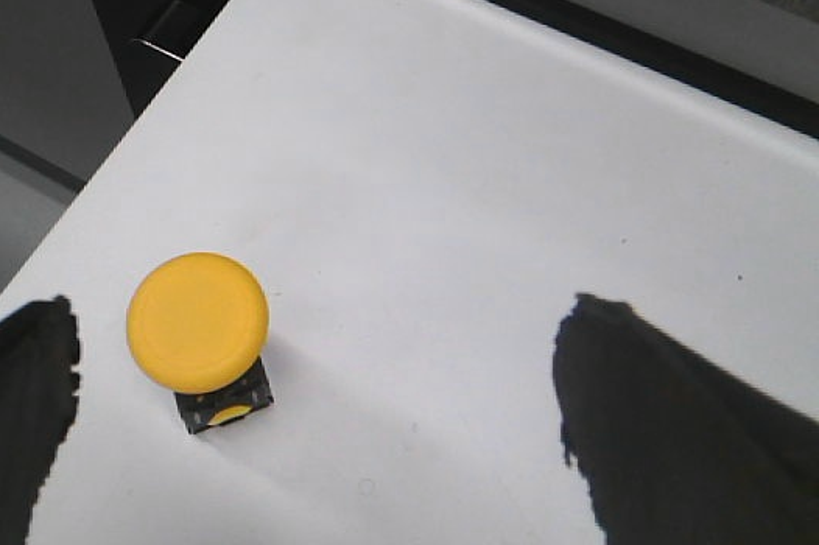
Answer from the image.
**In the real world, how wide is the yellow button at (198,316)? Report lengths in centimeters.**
3.7 cm

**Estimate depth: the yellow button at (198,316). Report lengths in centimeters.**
20.5 cm

